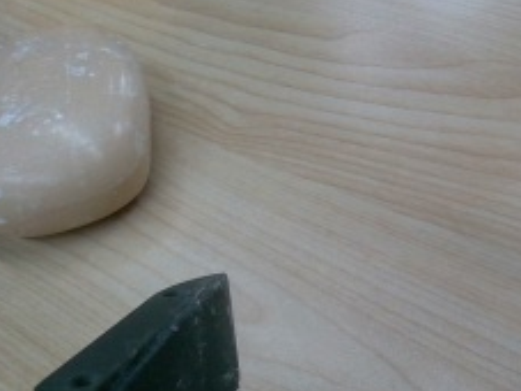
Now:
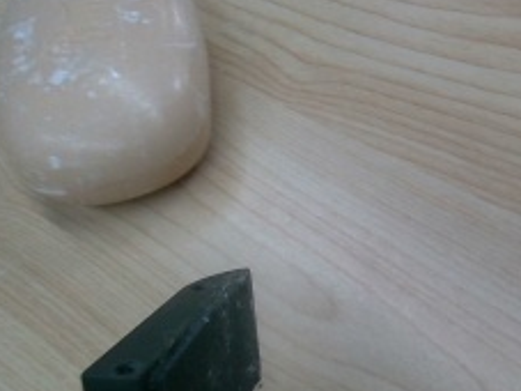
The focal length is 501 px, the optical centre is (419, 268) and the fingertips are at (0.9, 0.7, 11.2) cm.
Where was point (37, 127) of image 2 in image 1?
out of view
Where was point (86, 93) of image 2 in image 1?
[30, 131]
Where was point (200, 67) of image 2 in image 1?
[141, 112]
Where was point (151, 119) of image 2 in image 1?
[90, 153]
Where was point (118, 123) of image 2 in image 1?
[58, 155]
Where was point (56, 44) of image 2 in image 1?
[6, 95]
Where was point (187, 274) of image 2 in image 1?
[124, 295]
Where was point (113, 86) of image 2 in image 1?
[56, 125]
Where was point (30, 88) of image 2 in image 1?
out of view
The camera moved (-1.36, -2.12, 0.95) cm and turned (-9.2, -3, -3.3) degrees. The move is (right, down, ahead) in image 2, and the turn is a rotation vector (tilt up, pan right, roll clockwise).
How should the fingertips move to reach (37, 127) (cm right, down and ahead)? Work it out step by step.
Match in image 1: out of view, so can't triangulate
Depth by eye ≈ 12.2 cm
Right of the camera = (x - centre x) * depth / focal length = (37 - 419) * 12.2 / 501 = -9.3 cm
Down from the camera = (y - centre y) * depth / focal length = (127 - 268) * 12.2 / 501 = -3.4 cm
Offset = (right, down, depth) - fingertips = (-9.3, -3.4, 12.2) - (0.9, 0.7, 11.2) = (-10.2, -4.1, 1.0) cm
Between the fingers? no
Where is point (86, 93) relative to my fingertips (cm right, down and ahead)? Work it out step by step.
Match in image 1: (30, 131)
Lens distortion: small
Corrected for the turn = (30, 131) rotated by (9.2, 3, 3.3) degrees = (59, 25)
Parallax in y = 25 - 93 = -68 px
Pixels from centre = 25 - 268 = -243 px
Depth = (focal length * move down - pixels from centre * move ahead) / parallax = (501 * (-2.12) - (-243) * 0.95) / (-68) = (-1062.12 - (-230.85)) / (-68) = -831.27 / (-68) = 12.2 cm
Right of the camera = (x - centre x) * depth / focal length = (86 - 419) * 12.2 / 501 = -8.1 cm
Down from the camera = (y - centre y) * depth / focal length = (93 - 268) * 12.2 / 501 = -4.3 cm
Offset = (right, down, depth) - fingertips = (-8.1, -4.3, 12.2) - (0.9, 0.7, 11.2) = (-9.0, -5.0, 1.0) cm
Between the fingers? no
